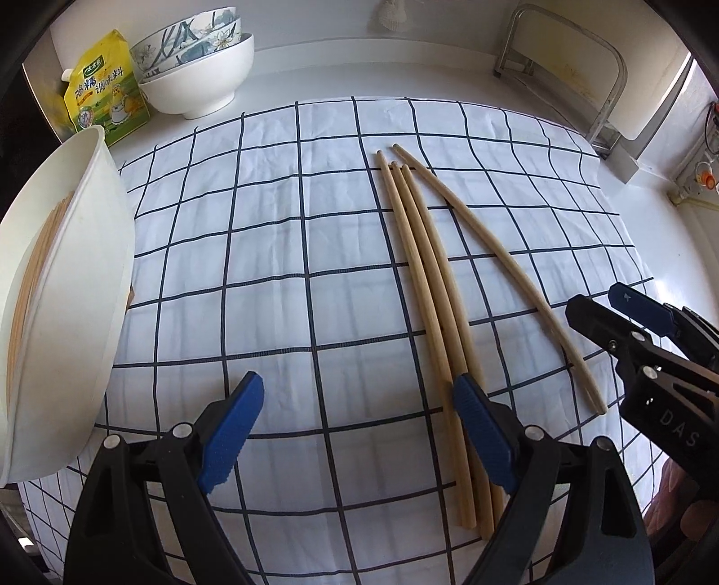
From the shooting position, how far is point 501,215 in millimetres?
165

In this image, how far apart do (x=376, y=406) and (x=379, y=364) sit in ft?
0.064

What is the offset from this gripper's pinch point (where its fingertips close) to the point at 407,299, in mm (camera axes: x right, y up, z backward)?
(25, 36, -8)

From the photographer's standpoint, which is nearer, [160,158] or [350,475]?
[350,475]

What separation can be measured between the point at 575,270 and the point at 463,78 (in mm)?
321

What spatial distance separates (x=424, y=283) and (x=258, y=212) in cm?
10.9

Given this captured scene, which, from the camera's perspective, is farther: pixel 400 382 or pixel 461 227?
pixel 461 227

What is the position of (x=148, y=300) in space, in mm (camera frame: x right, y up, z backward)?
(-131, 1, -134)

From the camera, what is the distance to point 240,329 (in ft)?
0.423

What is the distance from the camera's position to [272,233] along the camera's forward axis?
15.1 centimetres

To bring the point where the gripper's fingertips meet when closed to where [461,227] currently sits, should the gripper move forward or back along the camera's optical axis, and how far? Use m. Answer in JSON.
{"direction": "forward", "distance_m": 0.029}

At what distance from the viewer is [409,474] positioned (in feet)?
0.349

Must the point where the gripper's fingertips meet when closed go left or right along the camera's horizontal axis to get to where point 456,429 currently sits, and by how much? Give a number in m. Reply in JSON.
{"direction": "right", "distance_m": 0.045}

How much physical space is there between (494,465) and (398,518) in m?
0.061

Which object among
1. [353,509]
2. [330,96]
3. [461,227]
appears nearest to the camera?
[353,509]

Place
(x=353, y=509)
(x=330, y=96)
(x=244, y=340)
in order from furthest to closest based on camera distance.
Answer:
1. (x=330, y=96)
2. (x=244, y=340)
3. (x=353, y=509)

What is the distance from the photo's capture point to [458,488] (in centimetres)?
10.2

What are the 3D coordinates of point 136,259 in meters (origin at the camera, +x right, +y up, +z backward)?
(-0.155, 0.030, -0.144)

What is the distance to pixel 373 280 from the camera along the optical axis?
142 mm

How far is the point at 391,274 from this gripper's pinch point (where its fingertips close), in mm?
54

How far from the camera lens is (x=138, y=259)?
0.474 feet

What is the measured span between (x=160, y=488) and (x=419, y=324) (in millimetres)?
169

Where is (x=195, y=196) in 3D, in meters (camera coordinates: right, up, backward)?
(-0.118, 0.076, -0.163)

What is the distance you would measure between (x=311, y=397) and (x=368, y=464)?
0.040 m

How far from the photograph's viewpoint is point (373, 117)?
0.183 m

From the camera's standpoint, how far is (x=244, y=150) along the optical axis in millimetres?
175

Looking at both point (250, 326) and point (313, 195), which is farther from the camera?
point (313, 195)
